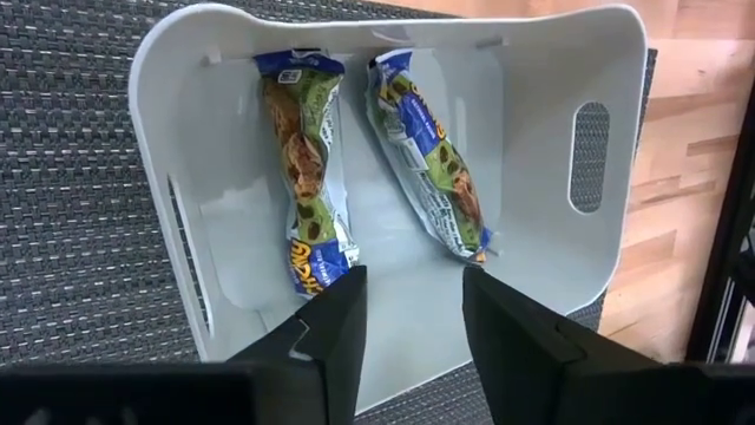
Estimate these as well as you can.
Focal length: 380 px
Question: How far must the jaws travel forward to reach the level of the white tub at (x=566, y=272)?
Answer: That'd be 0.088 m.

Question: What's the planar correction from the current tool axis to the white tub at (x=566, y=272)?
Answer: You'd move 0.091 m to the right and 0.044 m down.

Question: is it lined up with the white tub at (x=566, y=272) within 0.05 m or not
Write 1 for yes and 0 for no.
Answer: 0

